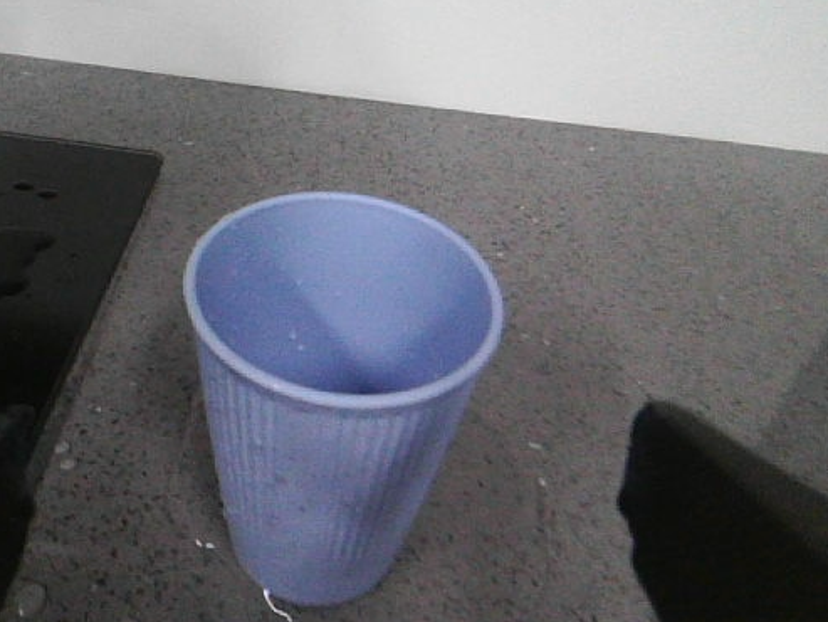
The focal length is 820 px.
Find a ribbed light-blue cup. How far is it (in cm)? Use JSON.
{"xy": [350, 316], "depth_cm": 26.0}
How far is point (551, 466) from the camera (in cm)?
30.6
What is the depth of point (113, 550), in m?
0.262
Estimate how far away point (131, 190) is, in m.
0.410
